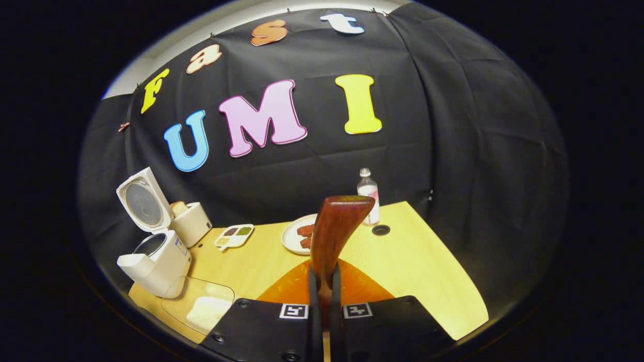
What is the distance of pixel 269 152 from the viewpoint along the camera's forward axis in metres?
0.654

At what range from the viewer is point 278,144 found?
0.643 meters

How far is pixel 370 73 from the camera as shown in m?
0.544

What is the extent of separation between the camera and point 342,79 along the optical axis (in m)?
0.553

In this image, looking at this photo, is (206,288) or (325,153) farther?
(325,153)

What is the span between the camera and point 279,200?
0.722 meters

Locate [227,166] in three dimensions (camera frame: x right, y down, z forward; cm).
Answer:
(-43.5, -7.7, 67.3)

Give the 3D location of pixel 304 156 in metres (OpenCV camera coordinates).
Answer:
(-0.072, -0.112, 0.659)

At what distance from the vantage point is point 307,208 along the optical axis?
0.734 metres

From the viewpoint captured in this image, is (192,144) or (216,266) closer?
(216,266)

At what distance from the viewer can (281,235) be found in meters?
0.487

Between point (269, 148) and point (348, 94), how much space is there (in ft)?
1.341

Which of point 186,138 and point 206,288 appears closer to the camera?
point 206,288

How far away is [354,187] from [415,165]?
1.043ft

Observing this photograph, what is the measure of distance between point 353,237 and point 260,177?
0.479 m

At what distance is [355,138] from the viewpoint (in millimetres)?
637

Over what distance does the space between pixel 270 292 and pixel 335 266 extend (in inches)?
2.15
